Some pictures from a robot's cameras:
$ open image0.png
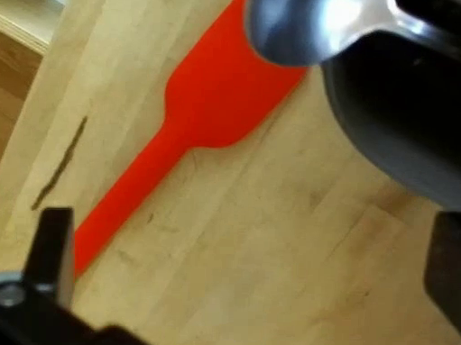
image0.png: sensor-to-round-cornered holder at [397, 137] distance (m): 0.222
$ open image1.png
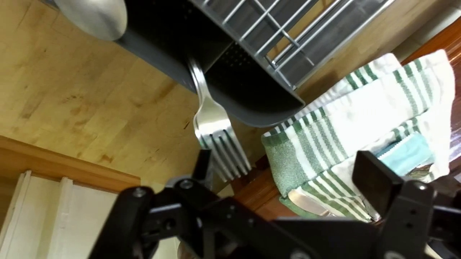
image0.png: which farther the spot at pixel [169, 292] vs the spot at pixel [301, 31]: spot at pixel [169, 292]
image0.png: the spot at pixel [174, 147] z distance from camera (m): 0.387
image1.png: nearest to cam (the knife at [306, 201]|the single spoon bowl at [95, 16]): single spoon bowl
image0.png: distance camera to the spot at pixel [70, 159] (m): 0.409
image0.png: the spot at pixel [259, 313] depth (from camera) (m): 0.425
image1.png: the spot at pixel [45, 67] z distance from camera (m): 0.320
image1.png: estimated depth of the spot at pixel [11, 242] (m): 1.281
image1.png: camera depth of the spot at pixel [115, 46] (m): 0.324
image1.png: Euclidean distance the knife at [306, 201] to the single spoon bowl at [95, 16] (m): 0.336
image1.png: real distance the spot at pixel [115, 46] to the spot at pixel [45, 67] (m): 0.087
